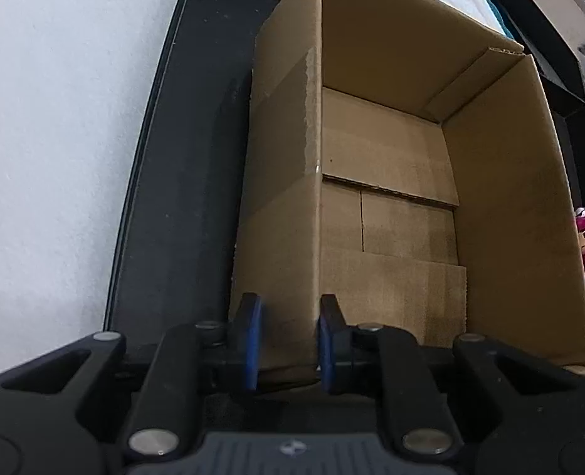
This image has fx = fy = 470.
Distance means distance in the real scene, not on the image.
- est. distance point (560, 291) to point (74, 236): 246 mm
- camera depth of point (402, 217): 275 mm
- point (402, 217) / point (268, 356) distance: 154 mm
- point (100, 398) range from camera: 78 mm
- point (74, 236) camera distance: 213 mm
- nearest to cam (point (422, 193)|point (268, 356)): point (268, 356)
